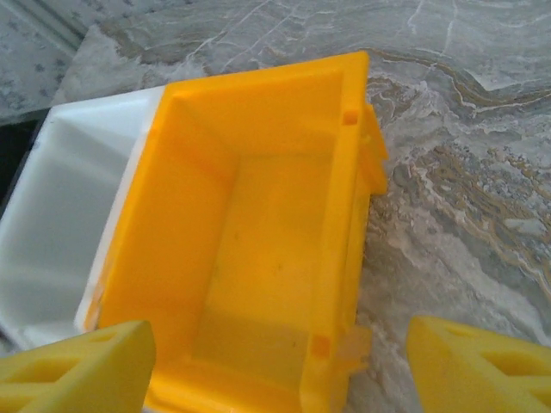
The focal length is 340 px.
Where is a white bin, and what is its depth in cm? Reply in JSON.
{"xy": [60, 249], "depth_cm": 26.1}
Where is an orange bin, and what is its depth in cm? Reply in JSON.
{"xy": [258, 258], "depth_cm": 22.0}
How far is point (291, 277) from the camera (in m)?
0.206
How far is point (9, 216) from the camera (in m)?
0.229
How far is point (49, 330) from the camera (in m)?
0.229
